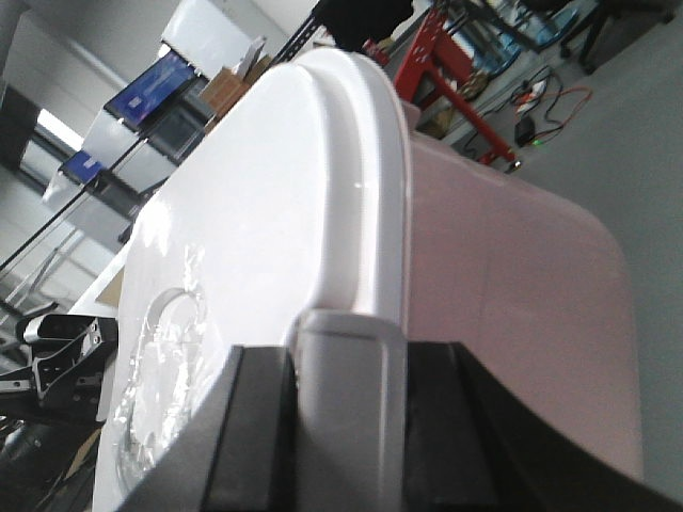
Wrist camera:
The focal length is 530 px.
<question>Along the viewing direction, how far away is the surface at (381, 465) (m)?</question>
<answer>The surface at (381, 465) sits about 0.084 m away.</answer>
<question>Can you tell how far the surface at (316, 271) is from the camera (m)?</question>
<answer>That's 0.153 m.</answer>
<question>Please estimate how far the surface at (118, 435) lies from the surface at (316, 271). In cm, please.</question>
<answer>It comes to 14.6 cm.</answer>
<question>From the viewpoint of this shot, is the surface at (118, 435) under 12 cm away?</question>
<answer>No</answer>
